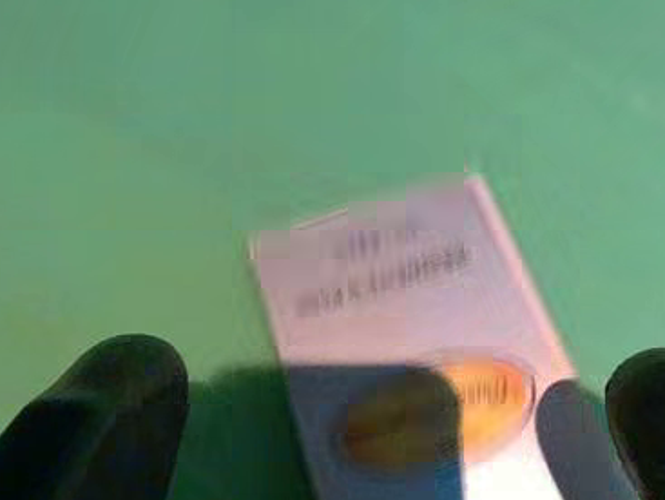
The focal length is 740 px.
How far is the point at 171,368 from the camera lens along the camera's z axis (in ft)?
0.32

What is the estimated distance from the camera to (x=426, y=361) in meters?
0.13

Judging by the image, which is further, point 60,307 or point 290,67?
point 290,67

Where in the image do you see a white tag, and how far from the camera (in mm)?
(403, 355), 128 mm

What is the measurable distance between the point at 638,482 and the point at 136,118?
0.13m

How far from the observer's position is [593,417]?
0.393 feet

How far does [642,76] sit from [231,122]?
0.09 metres

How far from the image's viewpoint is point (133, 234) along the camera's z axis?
152 millimetres

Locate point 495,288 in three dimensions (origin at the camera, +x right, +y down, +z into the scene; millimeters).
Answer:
(30, 7, 136)

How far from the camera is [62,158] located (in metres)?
0.17

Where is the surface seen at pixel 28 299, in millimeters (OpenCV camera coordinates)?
(-60, 10, 146)

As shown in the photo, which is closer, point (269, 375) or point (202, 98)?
point (269, 375)

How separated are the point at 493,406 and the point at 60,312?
0.274 feet

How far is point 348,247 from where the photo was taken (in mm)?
145

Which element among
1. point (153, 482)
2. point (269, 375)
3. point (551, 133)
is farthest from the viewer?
point (551, 133)

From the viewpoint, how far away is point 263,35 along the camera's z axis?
7.11 inches

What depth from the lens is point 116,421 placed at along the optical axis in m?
0.08

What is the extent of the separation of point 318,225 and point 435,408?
0.150 ft
